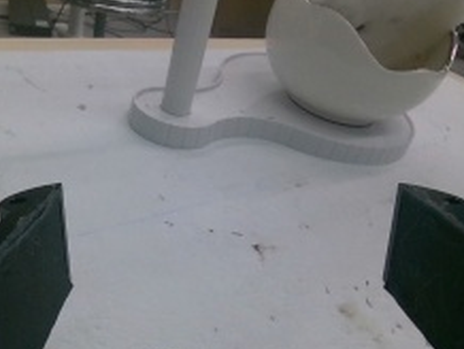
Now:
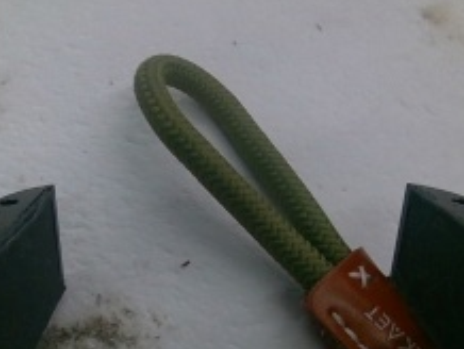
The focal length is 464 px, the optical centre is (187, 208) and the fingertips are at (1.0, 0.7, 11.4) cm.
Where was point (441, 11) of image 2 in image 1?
[351, 307]
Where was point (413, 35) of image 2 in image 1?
[336, 325]
